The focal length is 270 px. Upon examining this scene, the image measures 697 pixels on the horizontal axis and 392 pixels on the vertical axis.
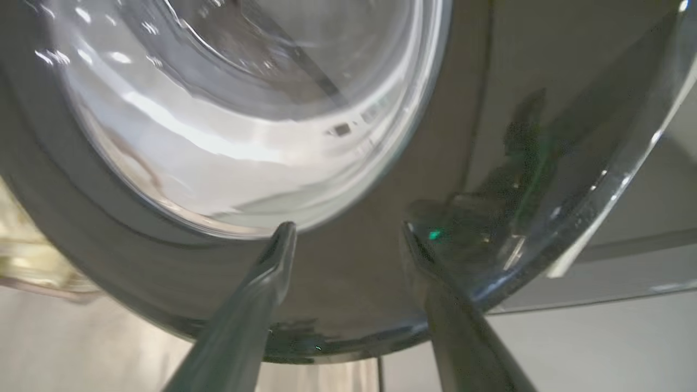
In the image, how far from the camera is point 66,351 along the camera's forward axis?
1.285ft

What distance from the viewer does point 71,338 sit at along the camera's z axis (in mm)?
402
